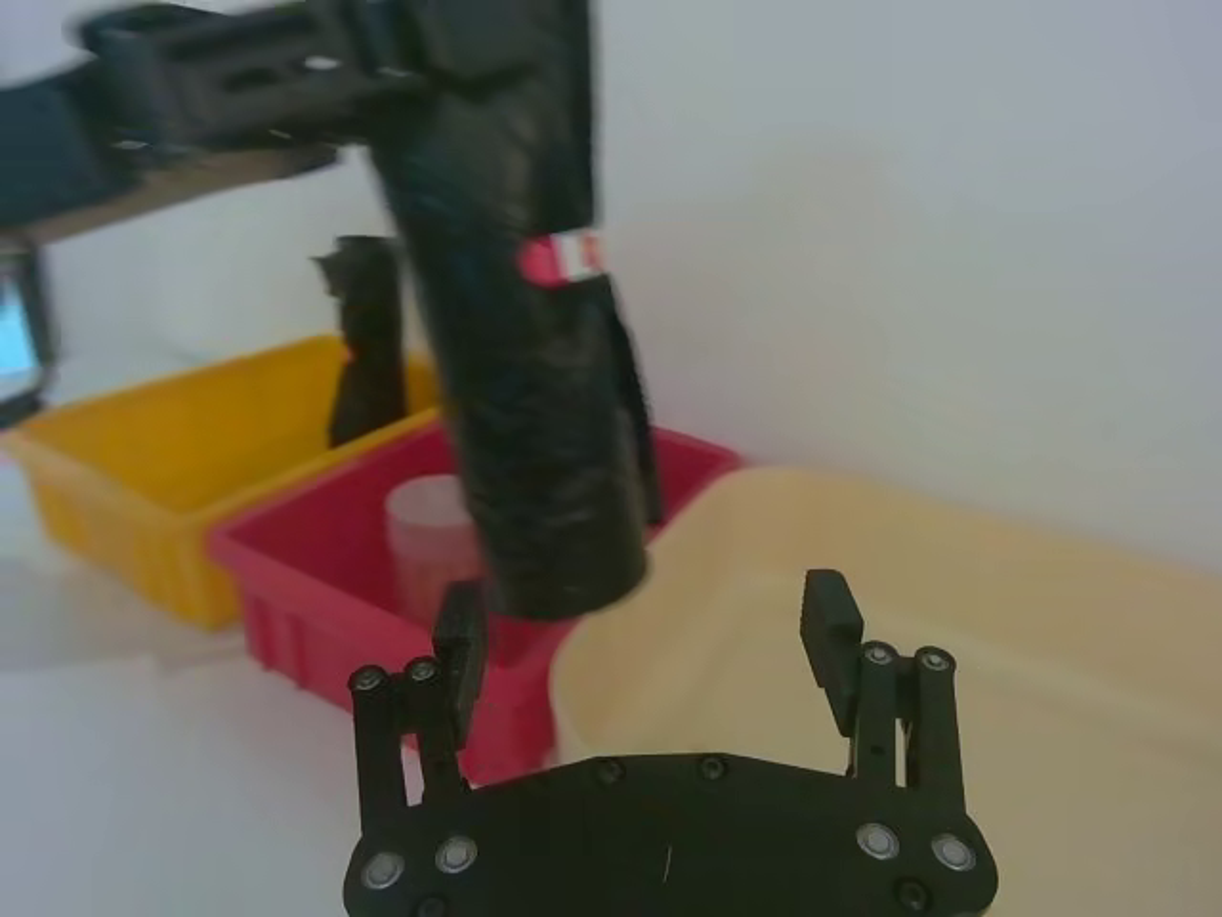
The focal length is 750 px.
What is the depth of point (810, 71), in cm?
37.2
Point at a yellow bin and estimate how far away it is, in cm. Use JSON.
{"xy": [138, 469], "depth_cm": 48.3}
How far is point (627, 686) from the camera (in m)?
0.35
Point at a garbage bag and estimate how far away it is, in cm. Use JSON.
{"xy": [482, 161], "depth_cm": 15.9}
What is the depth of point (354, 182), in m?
0.54
